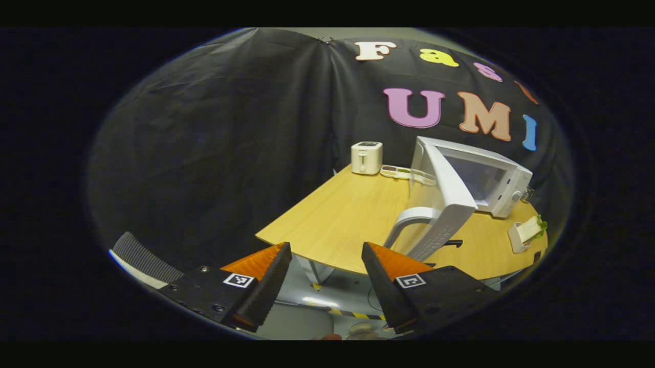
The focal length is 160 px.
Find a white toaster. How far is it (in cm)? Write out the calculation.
Position in the image: (366, 157)
Opposite edges: (350, 157), (382, 159)
Span in the image = √((382 - 350)² + (159 - 157)²) = 32 px
Real span ≈ 15.0 cm
Distance = focal length × real span / span in the image = 160 × 15.0 / 32 = 75.0 cm
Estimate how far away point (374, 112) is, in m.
0.790
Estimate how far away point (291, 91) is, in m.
0.621
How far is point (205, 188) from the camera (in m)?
0.449
